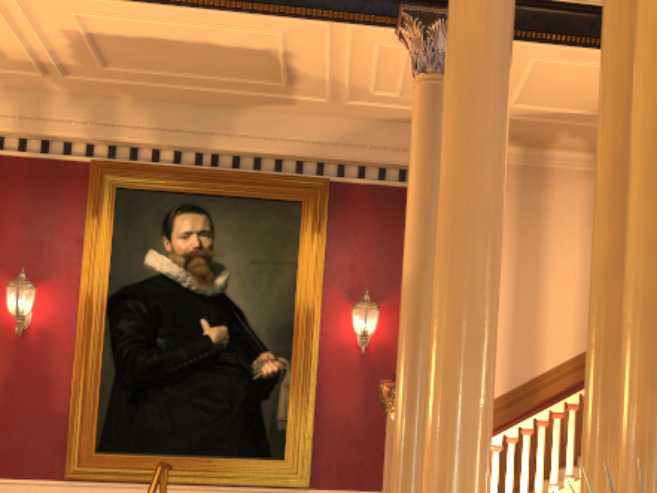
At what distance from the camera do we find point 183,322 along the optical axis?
14.7m

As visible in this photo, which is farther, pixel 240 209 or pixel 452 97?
pixel 240 209

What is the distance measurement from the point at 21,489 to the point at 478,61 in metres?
9.23

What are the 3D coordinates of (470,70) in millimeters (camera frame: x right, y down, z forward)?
(716, -898, 6755)

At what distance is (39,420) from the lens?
14.5 m

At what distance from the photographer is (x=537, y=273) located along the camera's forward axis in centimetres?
1503

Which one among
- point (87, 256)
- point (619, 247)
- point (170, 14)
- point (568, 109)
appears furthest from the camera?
point (87, 256)

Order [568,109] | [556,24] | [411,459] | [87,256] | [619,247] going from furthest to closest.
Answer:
1. [87,256]
2. [568,109]
3. [556,24]
4. [411,459]
5. [619,247]

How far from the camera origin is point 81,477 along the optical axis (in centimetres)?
1432

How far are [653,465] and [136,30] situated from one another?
8218 mm

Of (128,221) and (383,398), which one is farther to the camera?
(128,221)

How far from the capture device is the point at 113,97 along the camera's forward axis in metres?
14.7

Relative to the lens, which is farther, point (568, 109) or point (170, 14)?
point (568, 109)

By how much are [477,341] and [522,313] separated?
8579mm

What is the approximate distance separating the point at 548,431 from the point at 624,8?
8.59 m

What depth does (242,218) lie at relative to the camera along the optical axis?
48.8 feet

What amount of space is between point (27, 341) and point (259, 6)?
5.59 meters

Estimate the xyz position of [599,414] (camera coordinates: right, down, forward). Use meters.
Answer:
(1.38, 0.85, 6.46)

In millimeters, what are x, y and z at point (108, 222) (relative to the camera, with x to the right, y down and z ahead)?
(-2317, -222, 14835)

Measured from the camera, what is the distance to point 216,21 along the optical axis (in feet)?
39.8

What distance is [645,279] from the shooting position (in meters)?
5.75

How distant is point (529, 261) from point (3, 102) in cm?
588

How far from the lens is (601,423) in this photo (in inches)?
254
